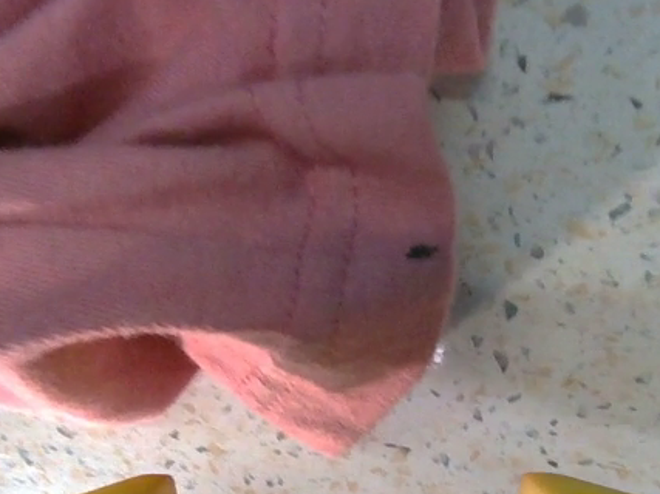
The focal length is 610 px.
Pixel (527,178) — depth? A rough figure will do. 0.10 m
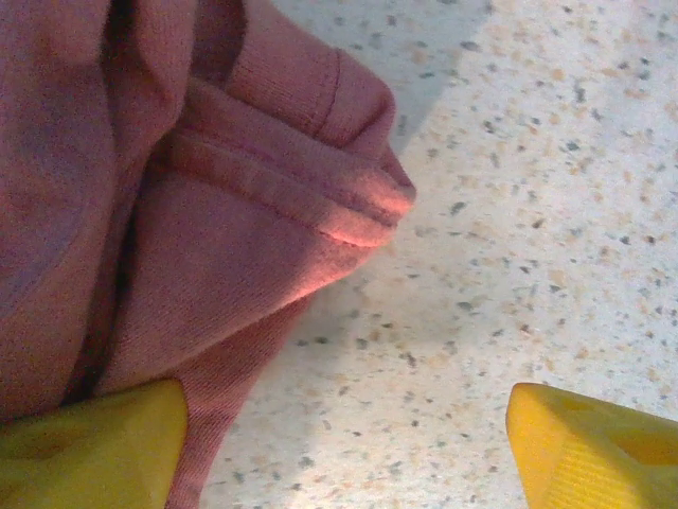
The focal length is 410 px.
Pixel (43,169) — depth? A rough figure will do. 0.07 m
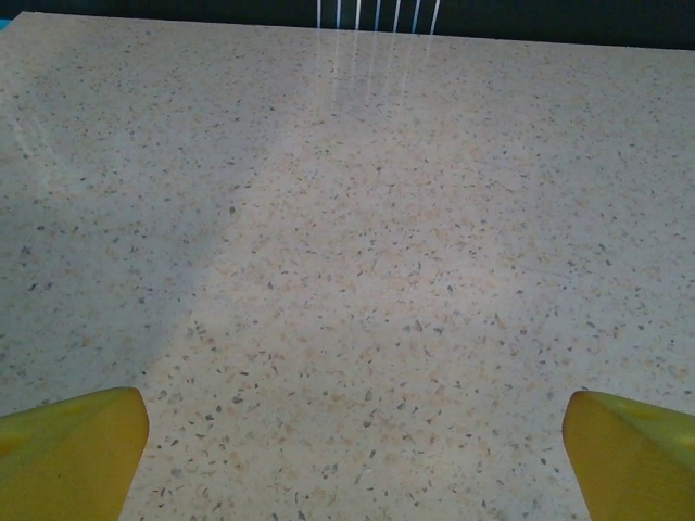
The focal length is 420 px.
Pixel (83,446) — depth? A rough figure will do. 0.07 m
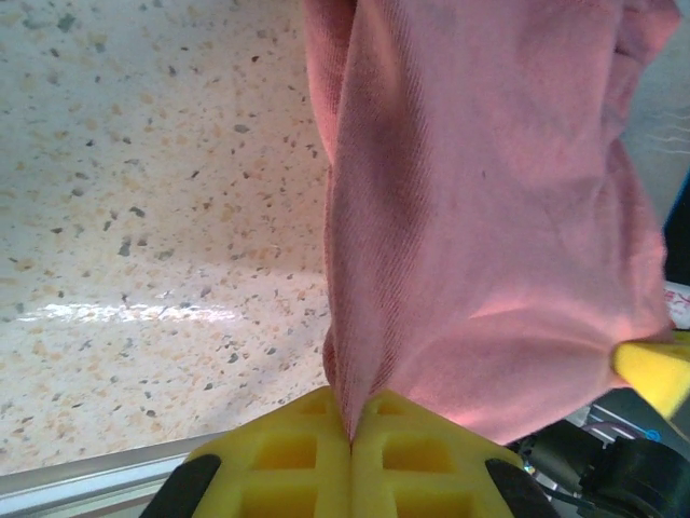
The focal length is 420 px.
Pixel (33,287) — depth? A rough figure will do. 0.10 m
